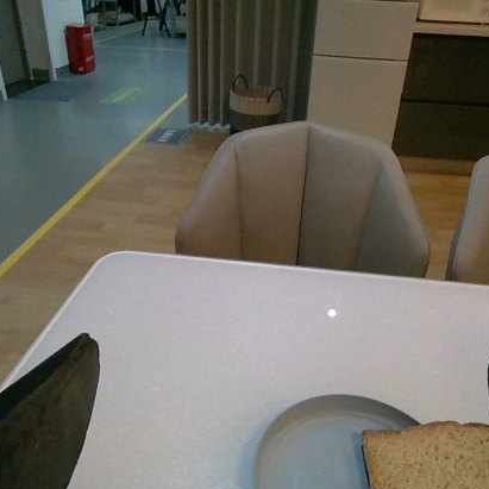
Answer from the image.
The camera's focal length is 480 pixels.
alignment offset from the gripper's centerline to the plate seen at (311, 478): right by 2.0 inches, down by 13.6 inches
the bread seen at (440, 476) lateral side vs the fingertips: right
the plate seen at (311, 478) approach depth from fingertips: 8.2 inches
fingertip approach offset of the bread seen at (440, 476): 7.4 inches
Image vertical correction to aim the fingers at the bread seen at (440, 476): down
